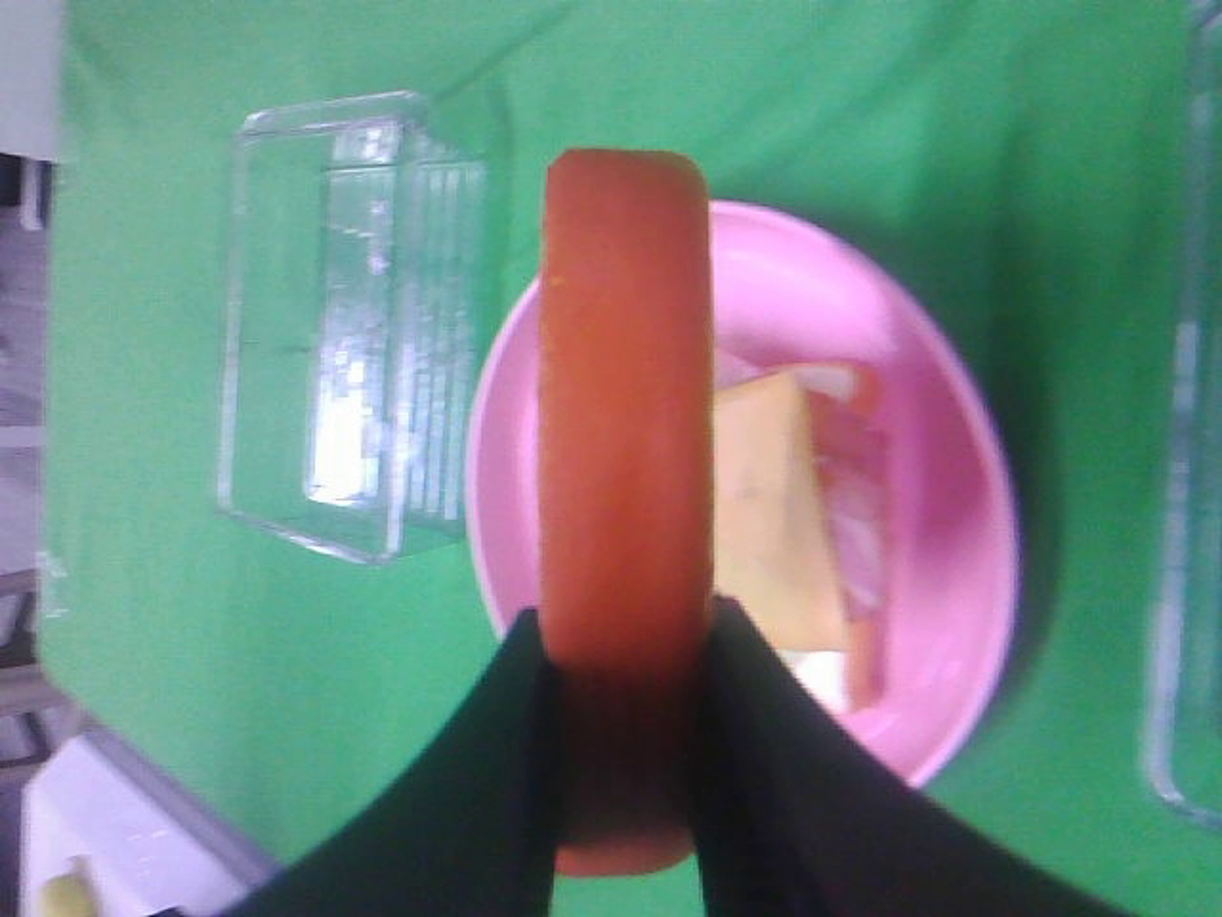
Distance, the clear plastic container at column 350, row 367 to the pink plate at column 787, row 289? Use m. 0.240
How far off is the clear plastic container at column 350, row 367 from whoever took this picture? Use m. 0.469
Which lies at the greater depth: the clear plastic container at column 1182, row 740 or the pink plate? pink plate
